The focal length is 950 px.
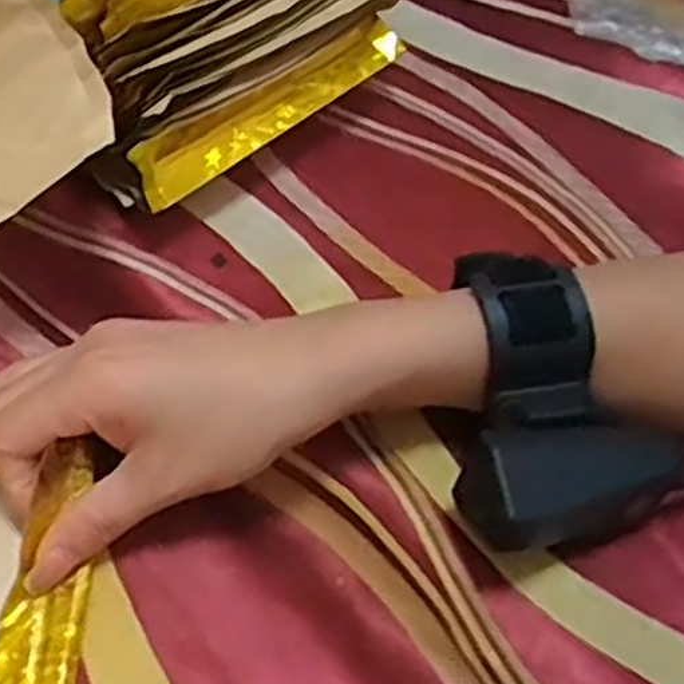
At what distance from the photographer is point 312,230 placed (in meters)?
0.407

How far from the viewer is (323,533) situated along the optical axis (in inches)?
13.82

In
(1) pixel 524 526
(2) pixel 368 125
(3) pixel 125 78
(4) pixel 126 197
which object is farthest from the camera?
(2) pixel 368 125

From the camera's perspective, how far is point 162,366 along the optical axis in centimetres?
30.5

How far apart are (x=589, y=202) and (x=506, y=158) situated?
0.042 meters

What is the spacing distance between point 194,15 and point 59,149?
9.1cm

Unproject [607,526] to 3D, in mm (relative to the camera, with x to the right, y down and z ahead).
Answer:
(85, 58, 332)

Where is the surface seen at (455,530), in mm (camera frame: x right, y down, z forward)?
(38, 62, 341)

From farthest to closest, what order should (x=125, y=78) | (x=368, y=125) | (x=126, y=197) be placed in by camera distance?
(x=368, y=125)
(x=126, y=197)
(x=125, y=78)

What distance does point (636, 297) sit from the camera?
346 mm

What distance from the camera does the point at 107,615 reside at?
0.322 meters

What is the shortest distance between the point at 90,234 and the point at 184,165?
0.051 m

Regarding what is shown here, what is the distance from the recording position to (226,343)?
12.36 inches

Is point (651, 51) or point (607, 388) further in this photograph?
point (651, 51)

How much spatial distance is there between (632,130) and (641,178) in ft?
0.110

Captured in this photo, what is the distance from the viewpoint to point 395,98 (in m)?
0.456

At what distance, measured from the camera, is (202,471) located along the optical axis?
31.3cm

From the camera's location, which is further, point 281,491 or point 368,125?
point 368,125

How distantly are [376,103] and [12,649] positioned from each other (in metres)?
0.282

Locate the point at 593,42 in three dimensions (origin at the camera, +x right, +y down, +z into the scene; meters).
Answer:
(0.128, -0.152, 0.481)

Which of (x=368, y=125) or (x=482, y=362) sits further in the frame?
(x=368, y=125)

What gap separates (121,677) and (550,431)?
158mm

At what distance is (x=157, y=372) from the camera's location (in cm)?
30.4
